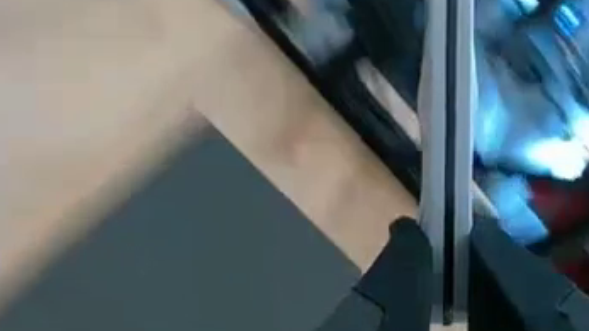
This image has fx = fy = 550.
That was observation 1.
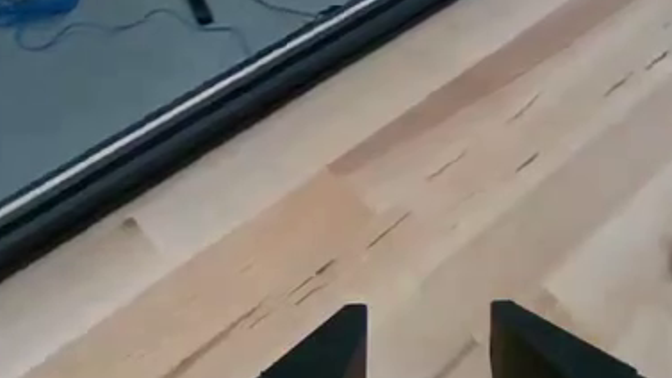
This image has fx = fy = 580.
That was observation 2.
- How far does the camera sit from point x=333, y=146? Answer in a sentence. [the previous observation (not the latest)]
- The estimated depth of point x=333, y=146 from the camera is 68.0 cm.
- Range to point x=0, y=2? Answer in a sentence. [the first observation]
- Point x=0, y=2 appears at a camera distance of 47.3 cm.
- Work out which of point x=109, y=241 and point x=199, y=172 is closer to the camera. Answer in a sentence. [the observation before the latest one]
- Of point x=109, y=241 and point x=199, y=172, the camera is closer to point x=109, y=241.
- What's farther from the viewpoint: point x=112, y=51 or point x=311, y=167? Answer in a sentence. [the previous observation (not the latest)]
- Of the two, point x=112, y=51 and point x=311, y=167, the farther is point x=311, y=167.
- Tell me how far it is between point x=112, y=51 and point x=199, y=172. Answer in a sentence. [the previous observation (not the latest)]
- The actual distance between point x=112, y=51 and point x=199, y=172 is close to 13.3 cm.
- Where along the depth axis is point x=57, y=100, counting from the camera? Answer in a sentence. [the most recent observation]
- From where the picture was taken, point x=57, y=100 is about 179.6 cm away.
